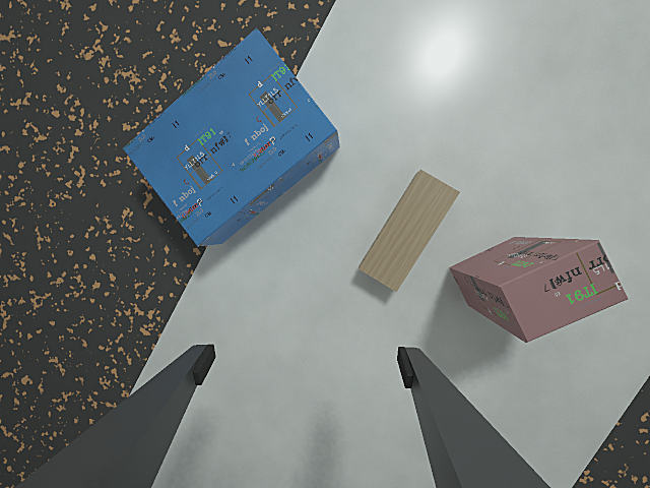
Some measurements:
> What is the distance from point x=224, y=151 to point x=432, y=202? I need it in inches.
About 5.5 inches.
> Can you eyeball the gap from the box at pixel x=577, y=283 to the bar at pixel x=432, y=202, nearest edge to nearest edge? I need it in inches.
About 1.0 inches.
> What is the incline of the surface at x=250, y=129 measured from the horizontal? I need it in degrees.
About 0°.
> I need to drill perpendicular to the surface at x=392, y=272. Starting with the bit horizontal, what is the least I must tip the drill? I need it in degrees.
About 90°.
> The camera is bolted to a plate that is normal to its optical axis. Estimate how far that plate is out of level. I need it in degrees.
About 6°.
